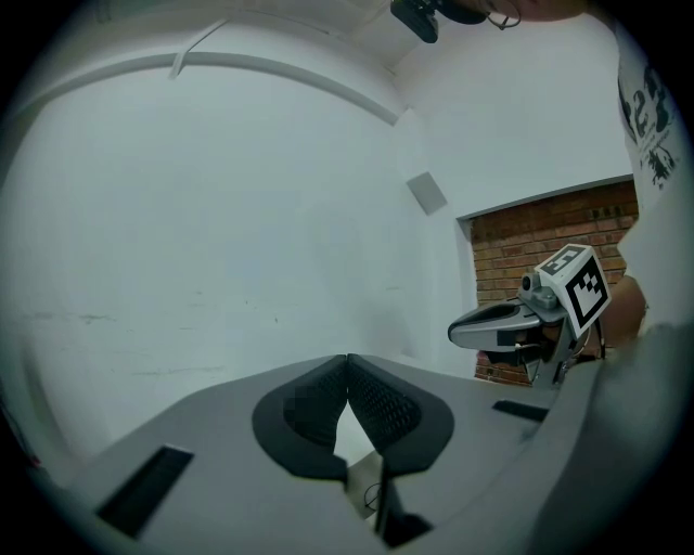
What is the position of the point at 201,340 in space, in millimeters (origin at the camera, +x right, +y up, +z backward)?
(-398, -176, -343)

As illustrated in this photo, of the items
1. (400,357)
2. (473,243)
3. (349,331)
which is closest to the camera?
(349,331)

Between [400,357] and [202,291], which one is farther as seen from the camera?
[400,357]

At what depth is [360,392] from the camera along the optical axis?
8.9 cm

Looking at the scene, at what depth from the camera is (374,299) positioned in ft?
2.150

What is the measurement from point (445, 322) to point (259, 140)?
4.085 ft

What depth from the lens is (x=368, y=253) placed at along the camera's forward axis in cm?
65.7

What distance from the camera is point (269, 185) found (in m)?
0.468

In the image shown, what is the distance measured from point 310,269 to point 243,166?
41.5 cm

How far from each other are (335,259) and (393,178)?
0.605 metres

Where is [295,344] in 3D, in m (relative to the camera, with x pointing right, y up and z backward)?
(-0.161, -0.212, -0.479)

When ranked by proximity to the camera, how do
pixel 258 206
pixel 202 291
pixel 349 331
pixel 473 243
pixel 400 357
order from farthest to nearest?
pixel 473 243 > pixel 400 357 > pixel 349 331 > pixel 258 206 > pixel 202 291

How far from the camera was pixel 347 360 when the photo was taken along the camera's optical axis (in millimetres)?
103

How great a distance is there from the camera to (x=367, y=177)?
0.695m

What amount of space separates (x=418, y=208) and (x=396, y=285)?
51.9 centimetres

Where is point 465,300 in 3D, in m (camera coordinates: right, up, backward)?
(0.688, -0.140, -0.824)

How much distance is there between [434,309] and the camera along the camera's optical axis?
90.5 cm

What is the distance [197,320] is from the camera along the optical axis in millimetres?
346

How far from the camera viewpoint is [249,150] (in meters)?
0.432

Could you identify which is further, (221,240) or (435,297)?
(435,297)

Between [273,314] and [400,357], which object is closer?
[273,314]

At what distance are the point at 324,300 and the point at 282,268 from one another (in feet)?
0.570

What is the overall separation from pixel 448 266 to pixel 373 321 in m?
0.570
